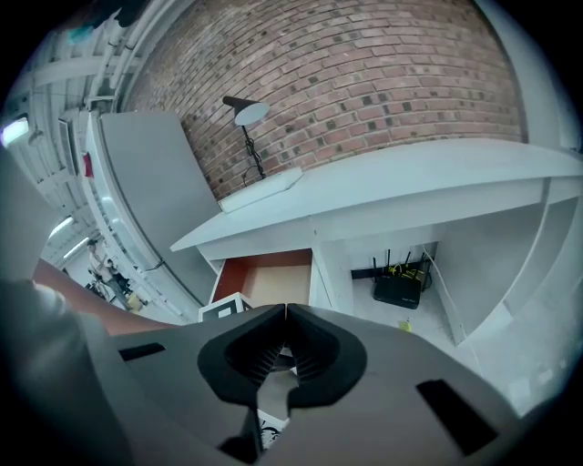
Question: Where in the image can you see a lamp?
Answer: x=244, y=114

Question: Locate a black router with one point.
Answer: x=400, y=290

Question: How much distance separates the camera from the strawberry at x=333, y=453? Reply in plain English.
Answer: I can't answer that: there isn't a strawberry in the photo.

